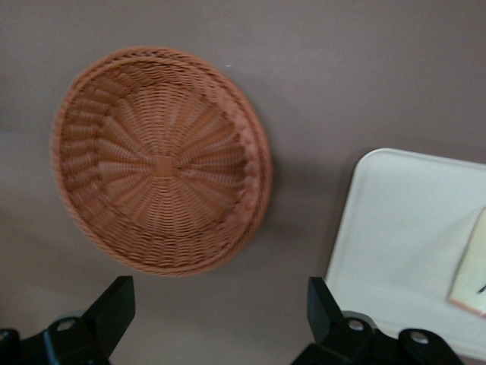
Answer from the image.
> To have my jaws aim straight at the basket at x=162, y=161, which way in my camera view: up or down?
It has to go up to point at the basket.
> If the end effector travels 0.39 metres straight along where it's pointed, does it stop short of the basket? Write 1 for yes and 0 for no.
0
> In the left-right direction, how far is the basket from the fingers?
0.101 metres left, roughly.
